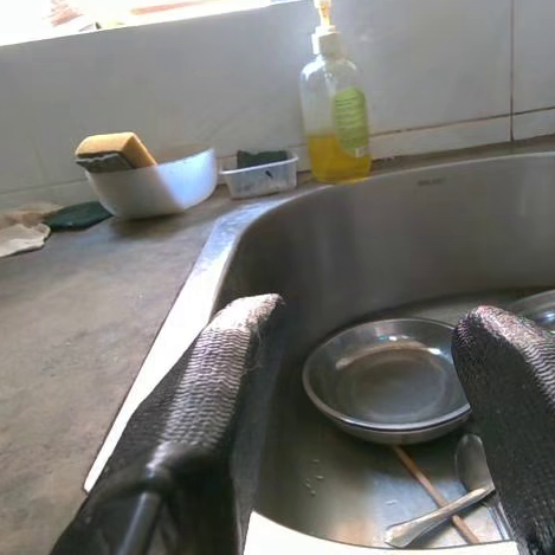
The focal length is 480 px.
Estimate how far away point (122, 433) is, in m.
0.06
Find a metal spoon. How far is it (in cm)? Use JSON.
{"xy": [472, 466], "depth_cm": 38.9}
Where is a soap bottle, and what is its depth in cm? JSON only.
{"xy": [333, 102], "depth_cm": 50.5}
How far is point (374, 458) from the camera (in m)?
0.42
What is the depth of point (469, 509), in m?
0.36
